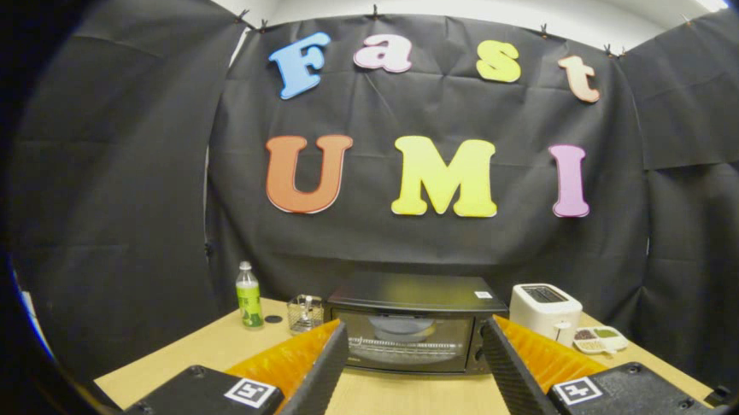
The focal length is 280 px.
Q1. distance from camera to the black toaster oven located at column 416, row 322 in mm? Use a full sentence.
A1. The image puts the black toaster oven located at column 416, row 322 at a depth of 411 mm.

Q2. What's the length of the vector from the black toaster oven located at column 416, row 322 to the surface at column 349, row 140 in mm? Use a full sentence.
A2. In the real scene, the black toaster oven located at column 416, row 322 and the surface at column 349, row 140 are separated by 720 mm, point to point.

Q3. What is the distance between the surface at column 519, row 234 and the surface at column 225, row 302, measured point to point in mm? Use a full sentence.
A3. In the real scene, the surface at column 519, row 234 and the surface at column 225, row 302 are separated by 1114 mm, point to point.

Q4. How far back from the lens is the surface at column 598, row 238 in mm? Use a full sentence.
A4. The surface at column 598, row 238 is at a depth of 738 mm.

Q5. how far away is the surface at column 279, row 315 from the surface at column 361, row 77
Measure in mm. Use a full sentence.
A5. Taking depth into account, the surface at column 361, row 77 and the surface at column 279, row 315 are 987 mm apart.

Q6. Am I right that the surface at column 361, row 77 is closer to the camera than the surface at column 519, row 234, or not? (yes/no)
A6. No.

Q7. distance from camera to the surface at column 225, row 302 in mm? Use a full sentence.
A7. Relative to the camera, the surface at column 225, row 302 sits at a depth of 904 mm.

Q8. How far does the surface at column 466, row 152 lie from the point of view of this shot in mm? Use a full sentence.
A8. The image puts the surface at column 466, row 152 at a depth of 878 mm.

